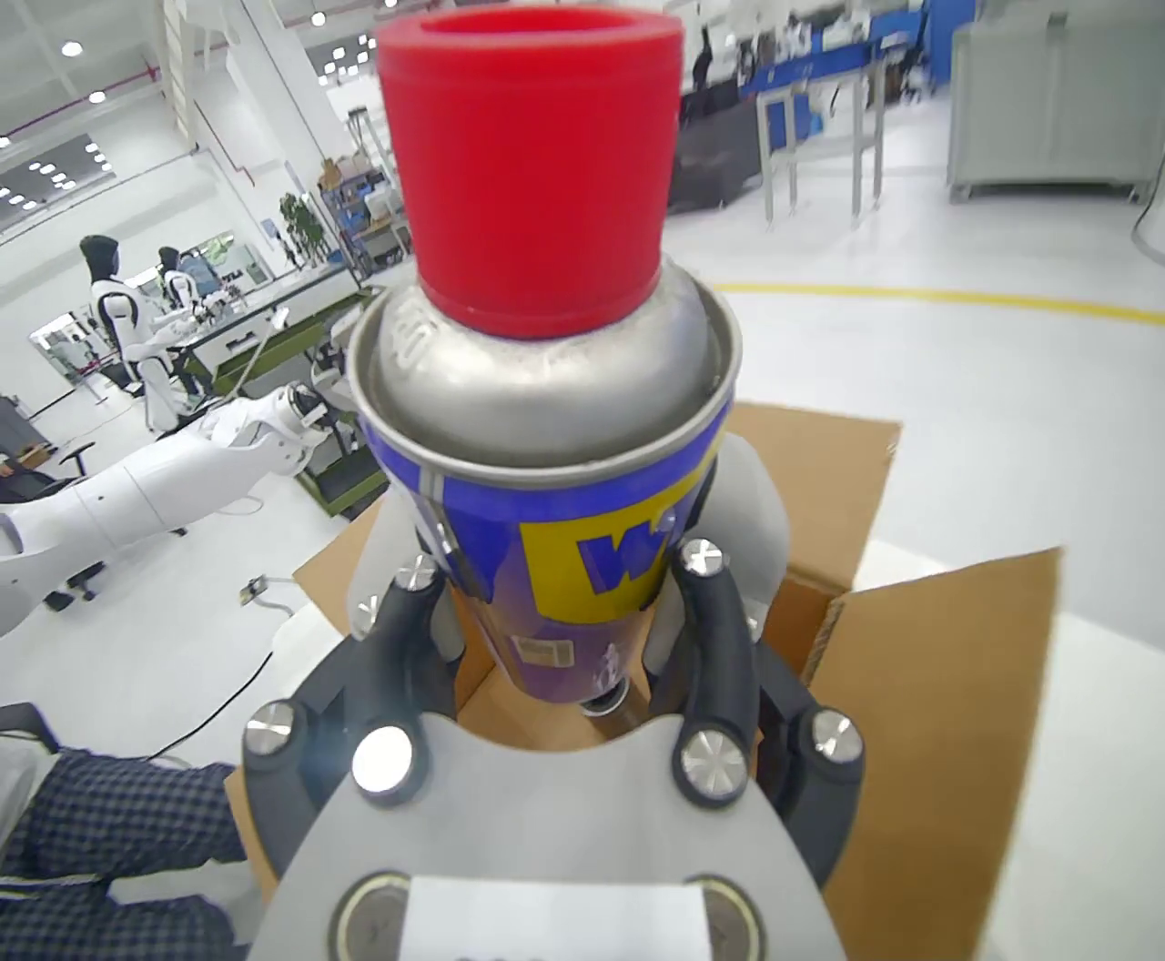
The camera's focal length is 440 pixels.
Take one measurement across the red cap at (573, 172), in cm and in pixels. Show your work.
Physical size ≈ 3.3 cm
Edge pixels: (400, 172), (670, 172)
Size in the image = 670 − 400 = 270 px
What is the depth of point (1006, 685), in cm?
14.5
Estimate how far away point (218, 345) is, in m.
1.57
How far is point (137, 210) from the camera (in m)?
4.64
